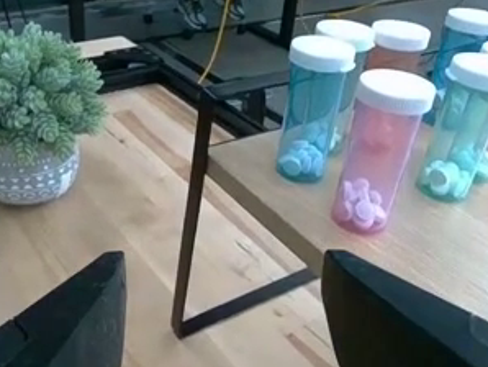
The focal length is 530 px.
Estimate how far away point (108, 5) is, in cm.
362.4
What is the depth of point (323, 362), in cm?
34.0
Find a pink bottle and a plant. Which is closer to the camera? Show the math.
Pink bottle: at (395, 92), depth ≈ 18.2 cm
Plant: at (13, 95), depth ≈ 38.7 cm
Depths: 18.2 < 38.7
Answer: pink bottle
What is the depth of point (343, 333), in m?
0.10
